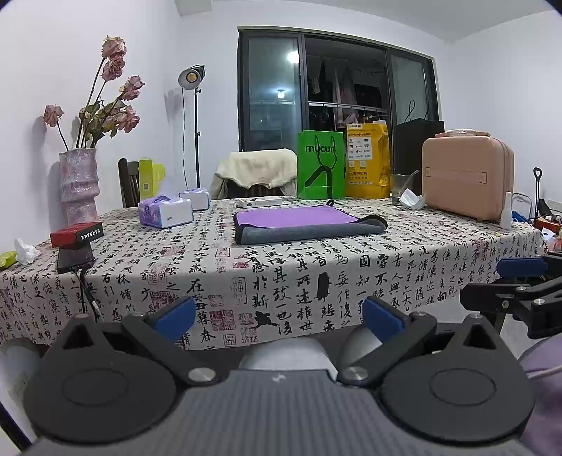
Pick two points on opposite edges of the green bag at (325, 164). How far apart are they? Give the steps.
Real size ≈ 18.6 cm
Edge pixels: (298, 165), (345, 164)
Size in the image = √((345 − 298)² + (165 − 164)²) = 47 px
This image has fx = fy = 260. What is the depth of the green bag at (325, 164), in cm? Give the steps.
Distance = focal length × real size ÷ size in the image = 260 × 18.6 ÷ 47 = 102.9 cm
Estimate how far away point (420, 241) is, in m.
0.429
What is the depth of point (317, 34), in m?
2.126
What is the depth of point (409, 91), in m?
2.497
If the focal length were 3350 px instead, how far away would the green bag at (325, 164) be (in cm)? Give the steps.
Distance = focal length × real size ÷ size in the image = 3350 × 18.6 ÷ 47 = 1325.7 cm
